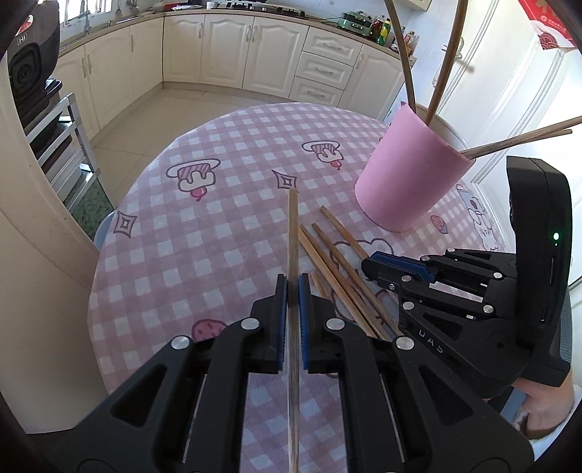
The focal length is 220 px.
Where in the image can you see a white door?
(509, 84)

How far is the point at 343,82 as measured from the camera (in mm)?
1443

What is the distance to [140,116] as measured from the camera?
125.7 centimetres

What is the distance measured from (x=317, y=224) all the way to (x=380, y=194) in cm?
6.6

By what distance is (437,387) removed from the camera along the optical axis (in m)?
0.045

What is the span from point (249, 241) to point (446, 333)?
0.146 m

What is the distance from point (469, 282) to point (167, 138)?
151.4 cm

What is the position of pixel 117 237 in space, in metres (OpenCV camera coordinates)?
(-0.140, 0.011, 0.138)

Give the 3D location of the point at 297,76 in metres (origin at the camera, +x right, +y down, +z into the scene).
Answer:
(0.031, -1.135, 1.467)

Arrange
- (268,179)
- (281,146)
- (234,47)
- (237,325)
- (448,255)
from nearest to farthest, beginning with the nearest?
(237,325)
(448,255)
(268,179)
(281,146)
(234,47)

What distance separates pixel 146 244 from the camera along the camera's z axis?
0.474ft

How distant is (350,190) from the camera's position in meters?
0.230

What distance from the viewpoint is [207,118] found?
137.1 cm

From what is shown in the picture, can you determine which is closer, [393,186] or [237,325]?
[237,325]

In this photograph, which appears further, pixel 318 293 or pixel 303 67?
pixel 303 67

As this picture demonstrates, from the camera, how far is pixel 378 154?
187 mm

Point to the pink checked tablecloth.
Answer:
[204, 255]

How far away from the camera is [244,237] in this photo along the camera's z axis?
0.170 metres

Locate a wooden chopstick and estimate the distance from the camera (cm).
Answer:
(293, 233), 14.6 cm

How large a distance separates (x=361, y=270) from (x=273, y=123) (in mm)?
207
